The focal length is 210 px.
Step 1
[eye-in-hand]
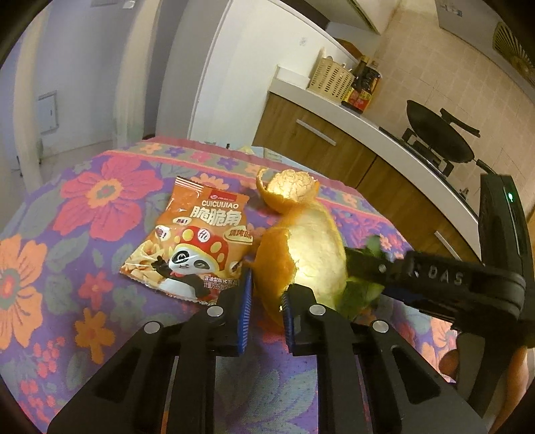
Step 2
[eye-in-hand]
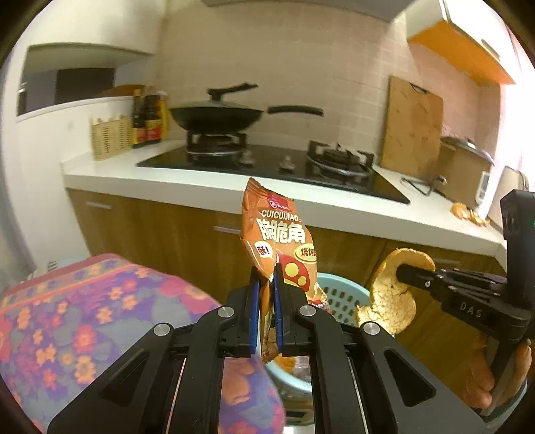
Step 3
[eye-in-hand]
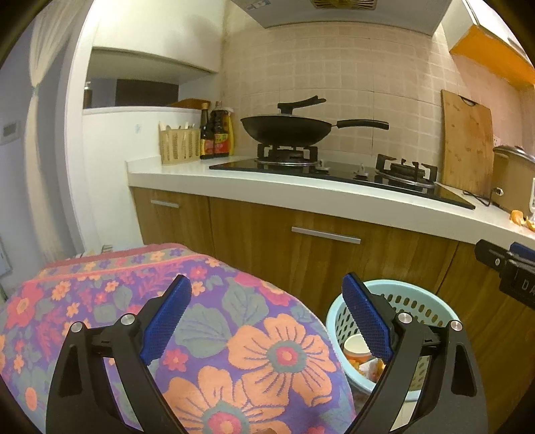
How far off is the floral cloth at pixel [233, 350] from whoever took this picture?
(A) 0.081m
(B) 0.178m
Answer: B
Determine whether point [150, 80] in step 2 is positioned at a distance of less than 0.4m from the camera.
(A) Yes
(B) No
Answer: B
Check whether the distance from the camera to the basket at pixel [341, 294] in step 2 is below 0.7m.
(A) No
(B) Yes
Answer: B
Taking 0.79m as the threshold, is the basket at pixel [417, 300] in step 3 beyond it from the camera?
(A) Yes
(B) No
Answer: B
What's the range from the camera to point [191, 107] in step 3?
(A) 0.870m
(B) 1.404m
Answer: A
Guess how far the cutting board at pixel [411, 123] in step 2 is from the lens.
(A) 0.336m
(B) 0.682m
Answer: B
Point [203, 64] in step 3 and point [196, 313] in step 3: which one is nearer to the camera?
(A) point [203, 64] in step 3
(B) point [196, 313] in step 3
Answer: B
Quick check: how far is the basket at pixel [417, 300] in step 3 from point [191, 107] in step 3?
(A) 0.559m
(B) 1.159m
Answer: B
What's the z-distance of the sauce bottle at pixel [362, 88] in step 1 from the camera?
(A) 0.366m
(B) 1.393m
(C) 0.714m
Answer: C
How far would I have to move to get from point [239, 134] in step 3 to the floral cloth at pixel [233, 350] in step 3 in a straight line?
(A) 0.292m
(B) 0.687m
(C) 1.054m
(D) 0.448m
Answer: C
